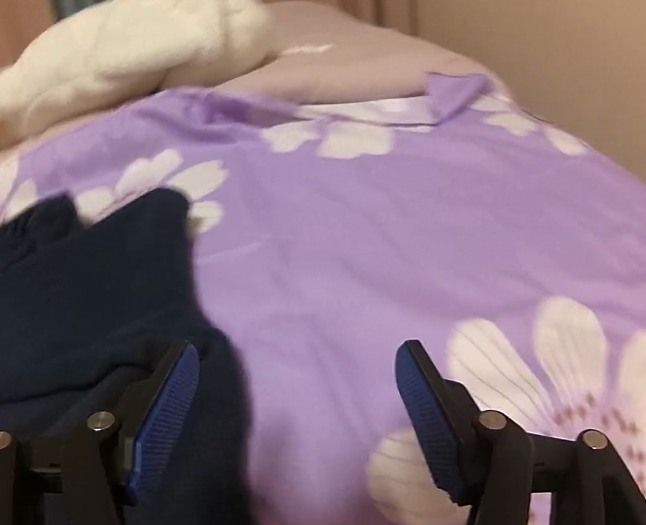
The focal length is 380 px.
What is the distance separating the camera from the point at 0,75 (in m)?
0.410

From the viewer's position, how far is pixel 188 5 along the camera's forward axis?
1.486ft

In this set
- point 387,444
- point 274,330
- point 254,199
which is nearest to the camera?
point 387,444

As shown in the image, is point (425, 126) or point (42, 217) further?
point (425, 126)

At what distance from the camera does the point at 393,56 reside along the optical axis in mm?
533

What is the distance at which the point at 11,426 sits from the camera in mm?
179

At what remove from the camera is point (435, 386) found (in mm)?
94

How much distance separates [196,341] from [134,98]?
0.453 meters

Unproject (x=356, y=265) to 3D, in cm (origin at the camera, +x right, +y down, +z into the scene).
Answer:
(2.5, 0.3, 28.5)

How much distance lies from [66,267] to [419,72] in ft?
1.762

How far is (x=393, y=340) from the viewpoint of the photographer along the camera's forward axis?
232 mm

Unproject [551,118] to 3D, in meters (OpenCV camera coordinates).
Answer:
(0.644, -0.388, 0.849)

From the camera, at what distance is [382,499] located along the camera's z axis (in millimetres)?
160

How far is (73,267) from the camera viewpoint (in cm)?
28.8

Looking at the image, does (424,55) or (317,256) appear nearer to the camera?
(317,256)

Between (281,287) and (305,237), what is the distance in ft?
0.193

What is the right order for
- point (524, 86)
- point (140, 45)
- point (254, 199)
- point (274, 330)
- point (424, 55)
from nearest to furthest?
point (274, 330) → point (254, 199) → point (140, 45) → point (424, 55) → point (524, 86)

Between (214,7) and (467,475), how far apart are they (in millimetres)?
613

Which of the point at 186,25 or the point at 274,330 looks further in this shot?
the point at 186,25

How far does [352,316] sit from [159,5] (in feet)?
1.797

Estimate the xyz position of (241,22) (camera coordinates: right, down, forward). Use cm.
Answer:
(-12.0, -36.7, 48.1)

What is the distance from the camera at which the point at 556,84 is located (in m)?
0.784

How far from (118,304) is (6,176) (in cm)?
39.3
